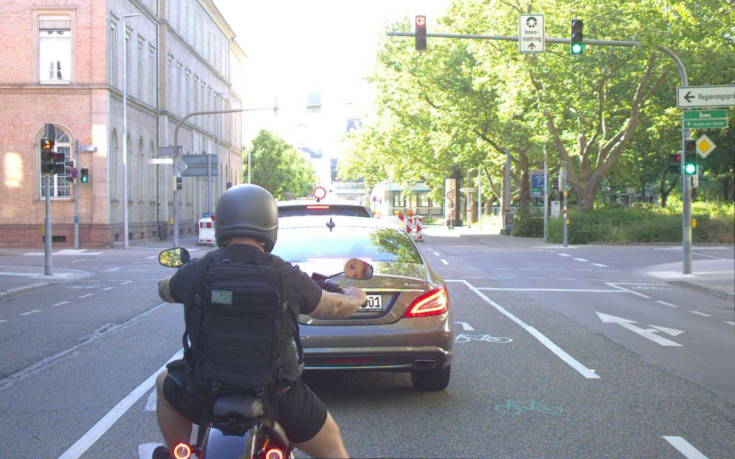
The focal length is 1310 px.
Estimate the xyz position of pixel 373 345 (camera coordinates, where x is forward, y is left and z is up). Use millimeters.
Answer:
(9602, -65, -875)

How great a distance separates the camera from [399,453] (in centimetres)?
824

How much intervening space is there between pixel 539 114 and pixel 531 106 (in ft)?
12.4

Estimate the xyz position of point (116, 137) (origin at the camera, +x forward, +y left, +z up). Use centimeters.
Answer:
(4829, 916, 318)

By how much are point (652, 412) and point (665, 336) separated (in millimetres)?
6193

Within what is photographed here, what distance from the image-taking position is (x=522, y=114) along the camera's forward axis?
59088 mm

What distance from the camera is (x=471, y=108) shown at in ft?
229

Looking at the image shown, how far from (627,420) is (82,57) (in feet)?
137

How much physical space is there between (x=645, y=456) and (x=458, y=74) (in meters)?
62.6

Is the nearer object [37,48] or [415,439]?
[415,439]

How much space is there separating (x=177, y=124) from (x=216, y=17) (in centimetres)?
1704

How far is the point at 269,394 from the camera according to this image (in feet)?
16.0

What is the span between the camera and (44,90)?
48.3 metres

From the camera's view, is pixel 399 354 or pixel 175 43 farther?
pixel 175 43

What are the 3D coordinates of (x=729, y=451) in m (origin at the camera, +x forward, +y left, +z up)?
(8.38, -2.33, -1.44)

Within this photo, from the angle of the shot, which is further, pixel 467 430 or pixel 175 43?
pixel 175 43

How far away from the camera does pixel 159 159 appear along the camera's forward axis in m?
57.3

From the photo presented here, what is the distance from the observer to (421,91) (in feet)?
251

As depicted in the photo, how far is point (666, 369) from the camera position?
41.7 feet

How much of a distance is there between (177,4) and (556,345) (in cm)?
4882

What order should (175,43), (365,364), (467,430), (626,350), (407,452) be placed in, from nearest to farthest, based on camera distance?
1. (407,452)
2. (467,430)
3. (365,364)
4. (626,350)
5. (175,43)

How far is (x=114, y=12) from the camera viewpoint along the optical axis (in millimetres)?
48223

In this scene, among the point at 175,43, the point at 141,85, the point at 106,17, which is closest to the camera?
the point at 106,17
